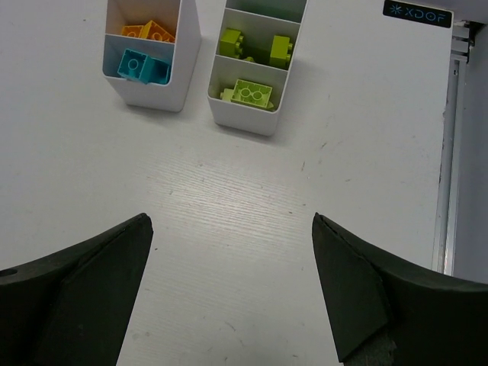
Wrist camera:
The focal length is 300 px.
> What's the biggest dimension of the small lime-green studded plastic brick at (280, 57), in m?
That's around 0.036 m.
> Tell me how far into the scene the dark label at (422, 17) sits, measured from the camera. (Unit: m)
About 0.485 m from the camera.
> At what distance from the camera does the small lime-green studded plastic brick at (280, 57) appear, in m?
That's 0.352 m.
